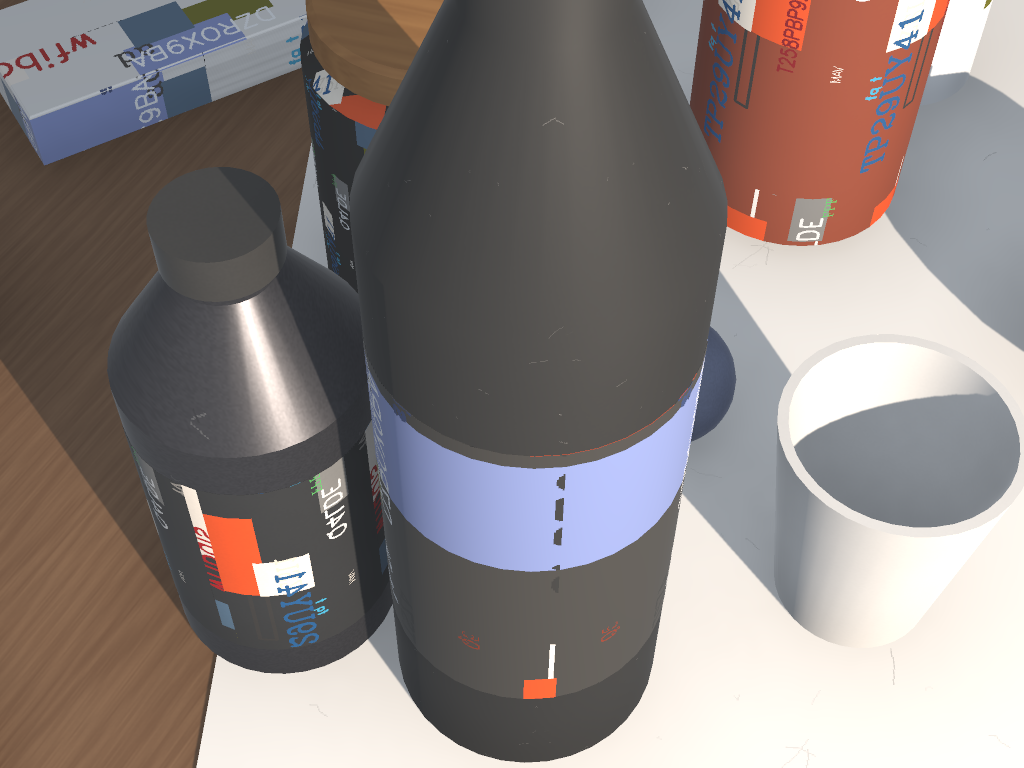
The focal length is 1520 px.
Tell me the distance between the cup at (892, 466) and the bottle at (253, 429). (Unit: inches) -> 7.9 inches
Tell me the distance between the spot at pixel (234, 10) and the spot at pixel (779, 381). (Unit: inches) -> 10.2 inches
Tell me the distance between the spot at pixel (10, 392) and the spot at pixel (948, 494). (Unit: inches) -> 12.0 inches
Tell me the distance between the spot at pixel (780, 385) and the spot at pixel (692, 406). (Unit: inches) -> 7.3 inches
